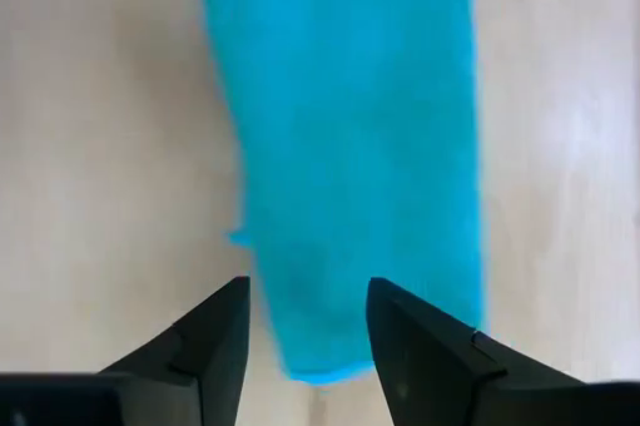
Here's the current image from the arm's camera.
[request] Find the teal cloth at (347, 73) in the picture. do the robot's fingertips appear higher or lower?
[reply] lower
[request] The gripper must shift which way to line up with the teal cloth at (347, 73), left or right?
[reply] right
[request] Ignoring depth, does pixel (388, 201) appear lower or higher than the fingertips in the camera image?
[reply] higher
